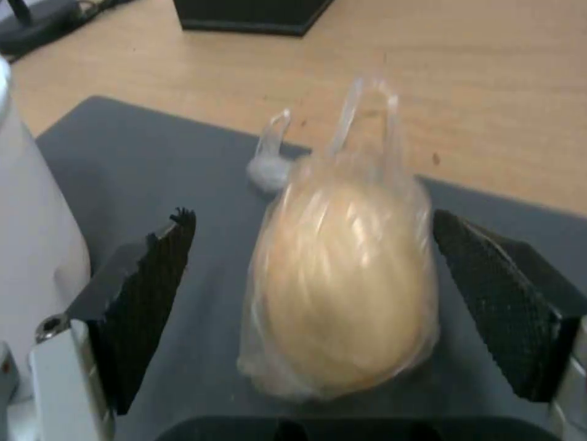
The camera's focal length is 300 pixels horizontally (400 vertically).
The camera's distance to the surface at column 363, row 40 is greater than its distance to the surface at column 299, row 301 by 18 centimetres.
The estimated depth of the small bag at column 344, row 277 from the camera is 10 centimetres.
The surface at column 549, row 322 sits 7 centimetres from the camera.
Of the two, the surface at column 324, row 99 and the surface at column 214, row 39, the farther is the surface at column 214, row 39.
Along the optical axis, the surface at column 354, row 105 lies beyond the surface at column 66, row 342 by 16 centimetres.
